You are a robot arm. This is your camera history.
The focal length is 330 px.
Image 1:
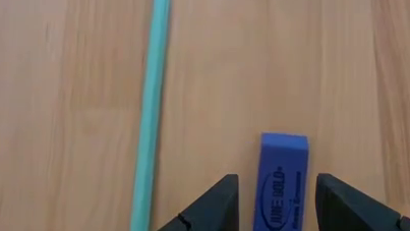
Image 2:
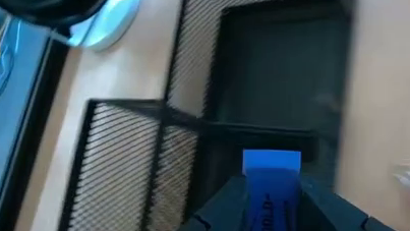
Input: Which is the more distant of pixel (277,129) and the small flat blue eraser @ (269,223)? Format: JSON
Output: {"estimate": "pixel (277,129)"}
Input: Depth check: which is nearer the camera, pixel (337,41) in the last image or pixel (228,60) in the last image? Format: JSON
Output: {"estimate": "pixel (337,41) in the last image"}
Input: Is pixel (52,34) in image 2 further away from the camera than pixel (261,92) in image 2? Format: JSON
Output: {"estimate": true}
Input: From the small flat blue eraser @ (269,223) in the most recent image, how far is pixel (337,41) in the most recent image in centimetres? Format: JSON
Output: {"estimate_cm": 16}
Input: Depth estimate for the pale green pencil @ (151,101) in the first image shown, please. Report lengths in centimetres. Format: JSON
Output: {"estimate_cm": 15}
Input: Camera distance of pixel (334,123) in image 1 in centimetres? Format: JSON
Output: {"estimate_cm": 15}
